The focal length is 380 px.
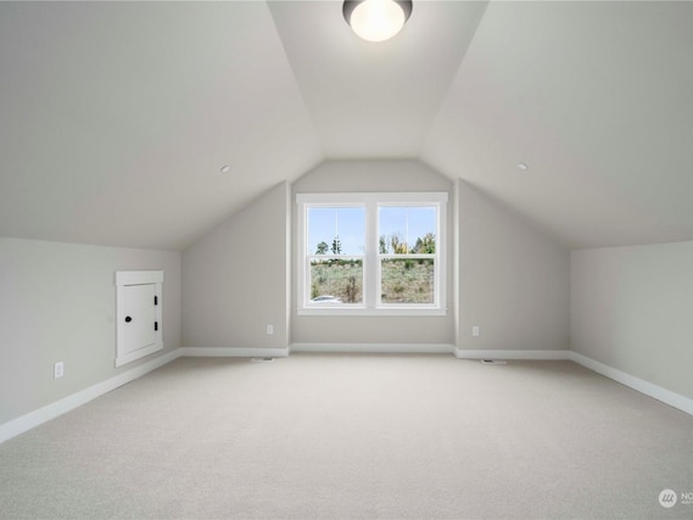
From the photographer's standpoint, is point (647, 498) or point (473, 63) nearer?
point (647, 498)

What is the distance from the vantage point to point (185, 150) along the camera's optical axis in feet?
9.30

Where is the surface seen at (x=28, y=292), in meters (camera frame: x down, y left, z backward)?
(0.23, 2.20, -2.69)

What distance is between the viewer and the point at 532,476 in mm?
1965

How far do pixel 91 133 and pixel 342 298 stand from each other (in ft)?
11.1

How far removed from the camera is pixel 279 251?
469 cm

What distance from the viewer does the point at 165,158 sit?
2778 mm

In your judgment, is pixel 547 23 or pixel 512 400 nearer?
pixel 547 23

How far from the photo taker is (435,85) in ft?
9.45

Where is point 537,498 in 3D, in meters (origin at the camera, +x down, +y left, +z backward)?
(1.16, -0.93, -1.79)

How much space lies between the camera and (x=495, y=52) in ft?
7.47

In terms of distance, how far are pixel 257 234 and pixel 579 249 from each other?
12.6ft

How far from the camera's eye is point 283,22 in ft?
7.35

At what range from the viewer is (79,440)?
2.48m

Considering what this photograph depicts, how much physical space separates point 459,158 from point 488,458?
114 inches

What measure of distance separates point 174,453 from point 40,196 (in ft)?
5.79

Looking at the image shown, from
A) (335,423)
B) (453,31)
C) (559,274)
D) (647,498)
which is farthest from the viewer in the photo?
(559,274)

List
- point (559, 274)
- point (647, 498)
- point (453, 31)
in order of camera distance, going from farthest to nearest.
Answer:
point (559, 274) > point (453, 31) > point (647, 498)

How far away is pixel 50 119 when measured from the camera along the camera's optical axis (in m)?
1.94

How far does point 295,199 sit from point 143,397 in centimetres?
279

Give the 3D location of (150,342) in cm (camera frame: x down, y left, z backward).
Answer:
(89, 210, -412)

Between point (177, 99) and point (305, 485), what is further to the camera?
point (177, 99)

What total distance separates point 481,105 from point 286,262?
2847 millimetres
